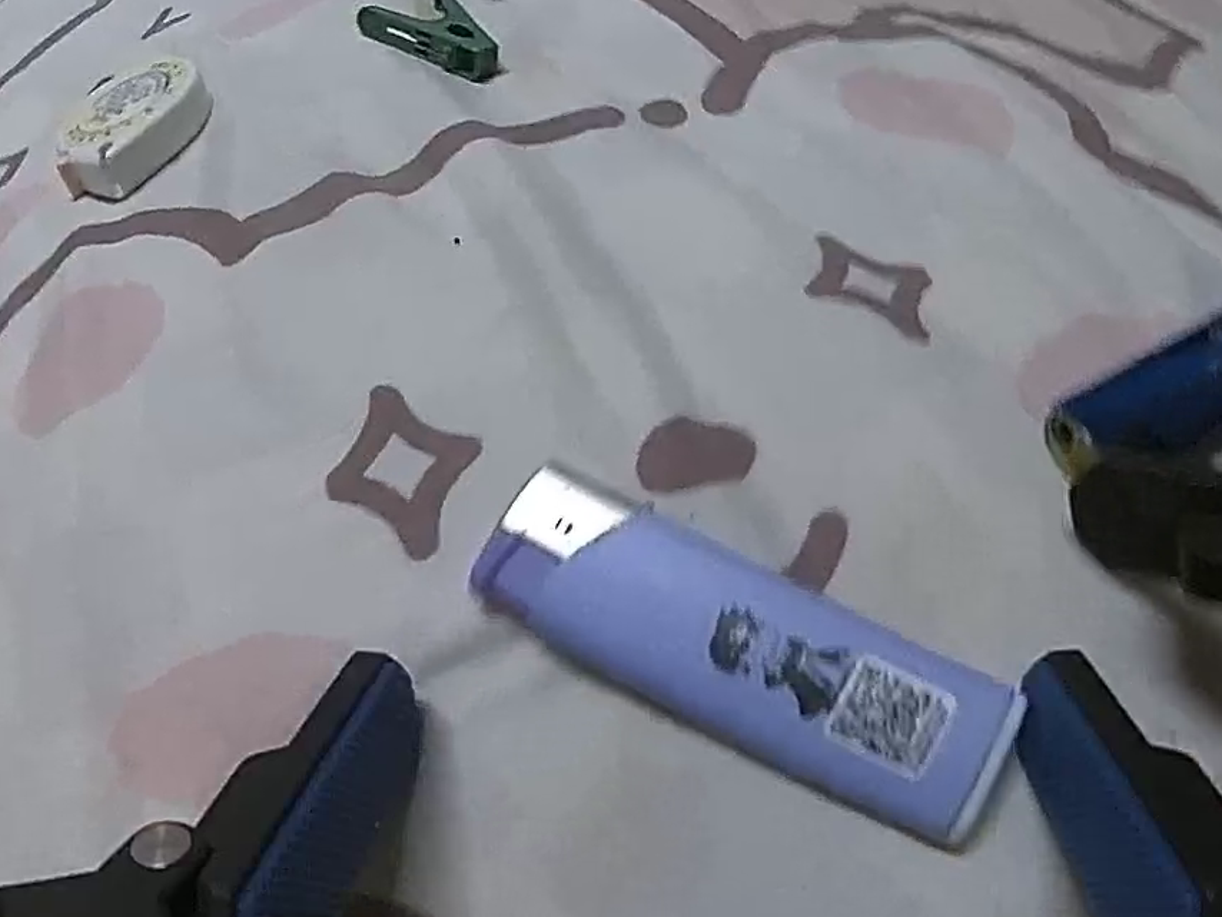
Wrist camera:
If this photo were cropped to just its right half, would most of the lilac lighter survive the crop?
Yes.
Imagine wiping the image blank with a sideways stroke beginning at the right border. Does the lilac lighter vanish ahead of the centre point?
Yes.
